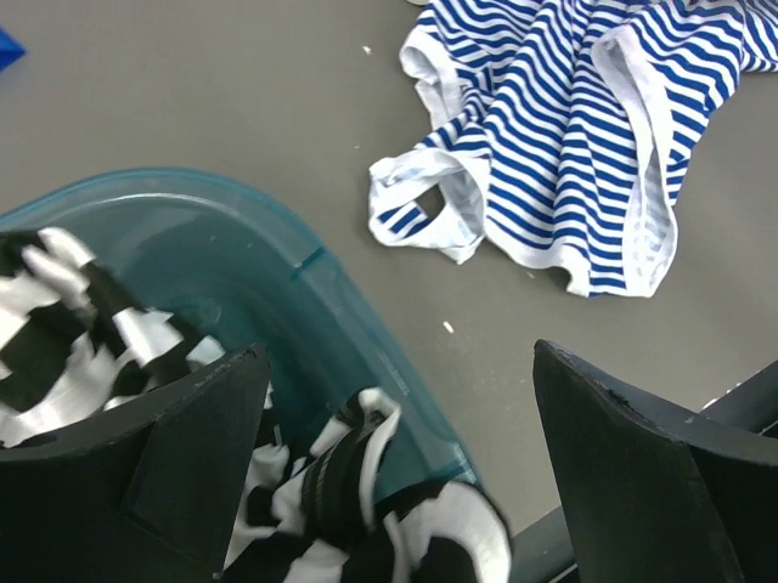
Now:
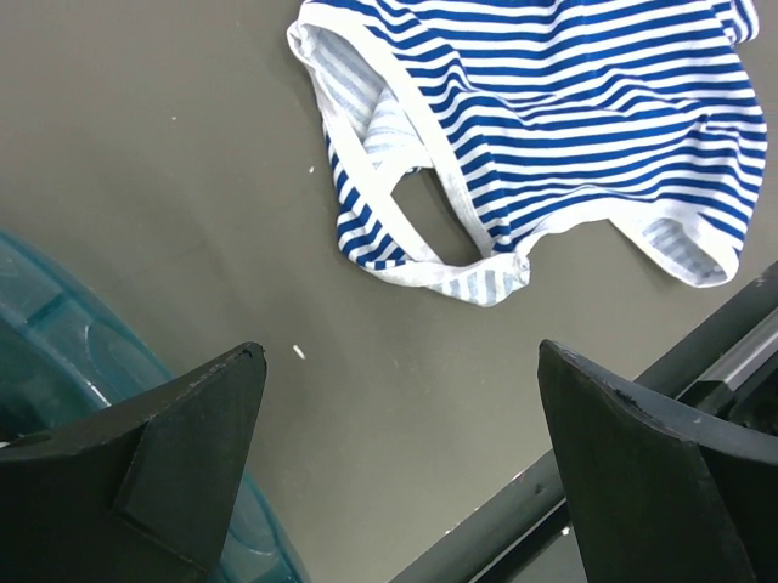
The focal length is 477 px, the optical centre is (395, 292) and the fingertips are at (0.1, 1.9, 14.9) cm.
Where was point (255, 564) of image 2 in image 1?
[447, 453]
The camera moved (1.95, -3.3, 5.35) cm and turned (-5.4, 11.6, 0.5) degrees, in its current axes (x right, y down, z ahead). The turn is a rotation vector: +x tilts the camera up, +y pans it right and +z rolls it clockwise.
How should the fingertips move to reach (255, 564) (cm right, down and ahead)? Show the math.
In image 1: (447, 453)
Lens distortion: small
Corrected for the turn = (447, 453) rotated by (5.4, -11.6, -0.5) degrees = (351, 404)
Parallax in y = 404 - 564 = -160 px
Pixels from centre = 404 - 292 = 112 px
Depth = (focal length * move down - pixels from centre * move ahead) / parallax = (477 * (-3.3) - 112 * 5.35) / (-160) = (-1574.1 - 599.2) / (-160) = -2173.3 / (-160) = 13.6 cm
Right of the camera = (x - centre x) * depth / focal length = (255 - 395) * 13.6 / 477 = -4.0 cm
Down from the camera = (y - centre y) * depth / focal length = (564 - 292) * 13.6 / 477 = 7.8 cm
From the fingertips = (right, down, depth) - fingertips = (-4.0, 7.8, 13.6) - (0.1, 1.9, 14.9) = (-4.1, 5.9, -1.3) cm
Would the fingertips close on that exact spot? no
